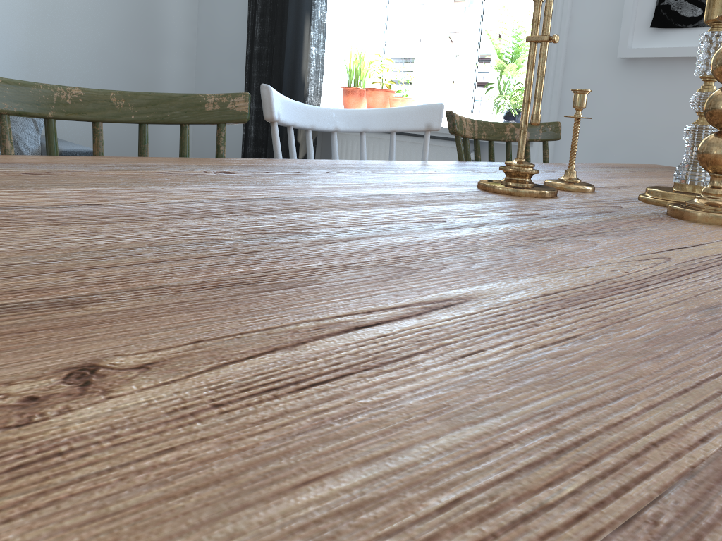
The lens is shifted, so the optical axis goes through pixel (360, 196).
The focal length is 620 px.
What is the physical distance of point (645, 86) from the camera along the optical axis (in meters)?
2.20

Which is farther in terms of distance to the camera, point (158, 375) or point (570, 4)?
point (570, 4)

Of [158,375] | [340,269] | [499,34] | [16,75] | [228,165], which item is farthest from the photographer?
[16,75]

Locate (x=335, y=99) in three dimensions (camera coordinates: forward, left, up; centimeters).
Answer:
(385, 16, 60)

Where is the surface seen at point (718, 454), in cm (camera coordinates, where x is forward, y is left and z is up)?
(19, -11, -8)

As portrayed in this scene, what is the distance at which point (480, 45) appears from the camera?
3350mm

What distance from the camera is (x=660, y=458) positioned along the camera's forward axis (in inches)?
7.3

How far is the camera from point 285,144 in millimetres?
3657

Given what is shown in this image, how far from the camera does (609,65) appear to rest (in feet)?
7.53

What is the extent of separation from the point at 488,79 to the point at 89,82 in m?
2.80

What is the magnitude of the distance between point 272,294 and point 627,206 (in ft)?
2.15

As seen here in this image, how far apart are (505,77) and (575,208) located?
236cm

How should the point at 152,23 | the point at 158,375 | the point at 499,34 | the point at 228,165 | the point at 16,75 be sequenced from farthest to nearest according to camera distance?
the point at 152,23
the point at 16,75
the point at 499,34
the point at 228,165
the point at 158,375

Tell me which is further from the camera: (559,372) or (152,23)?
(152,23)

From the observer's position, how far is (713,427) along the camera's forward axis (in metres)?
0.21

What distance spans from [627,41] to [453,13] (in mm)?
1436

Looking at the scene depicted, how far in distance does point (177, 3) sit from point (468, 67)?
2469mm

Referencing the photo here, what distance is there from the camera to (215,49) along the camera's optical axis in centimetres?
460

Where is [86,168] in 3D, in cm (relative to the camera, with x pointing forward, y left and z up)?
(74, 33, 3)

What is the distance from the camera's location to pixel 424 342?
268 mm

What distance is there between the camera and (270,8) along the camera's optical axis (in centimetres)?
376

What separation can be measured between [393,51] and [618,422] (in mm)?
3787

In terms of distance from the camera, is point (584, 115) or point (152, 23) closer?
point (584, 115)
